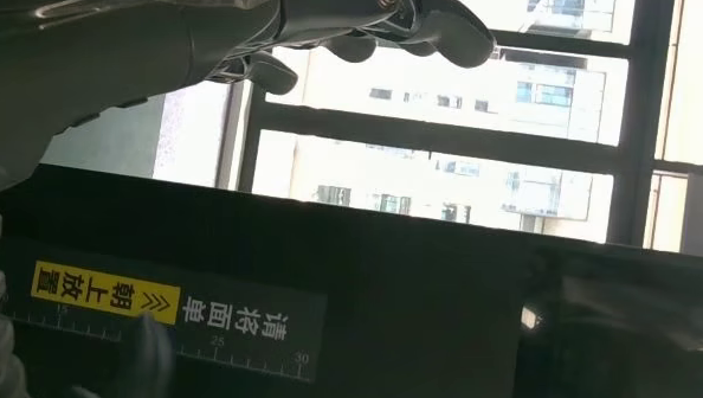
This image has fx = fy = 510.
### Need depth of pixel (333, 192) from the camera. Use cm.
approx. 302.4cm

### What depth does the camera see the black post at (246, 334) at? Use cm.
approx. 29.2cm

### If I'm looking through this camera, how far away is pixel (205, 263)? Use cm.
approx. 29.8cm

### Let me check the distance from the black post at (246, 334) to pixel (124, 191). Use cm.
approx. 11.4cm

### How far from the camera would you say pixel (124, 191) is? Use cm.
approx. 30.9cm

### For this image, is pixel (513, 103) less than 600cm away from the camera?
yes

